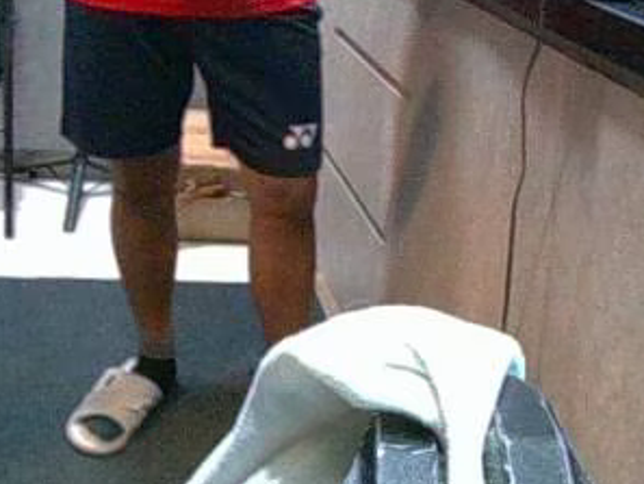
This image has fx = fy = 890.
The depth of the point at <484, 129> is 110 cm.
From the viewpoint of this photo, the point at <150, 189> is 128 cm away.
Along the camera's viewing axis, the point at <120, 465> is 129 cm out.
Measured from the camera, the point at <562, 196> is 93 cm away.
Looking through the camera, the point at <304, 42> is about 119 cm away.
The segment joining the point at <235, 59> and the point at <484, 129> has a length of 33 cm.
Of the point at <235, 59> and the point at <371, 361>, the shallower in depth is the point at <371, 361>.
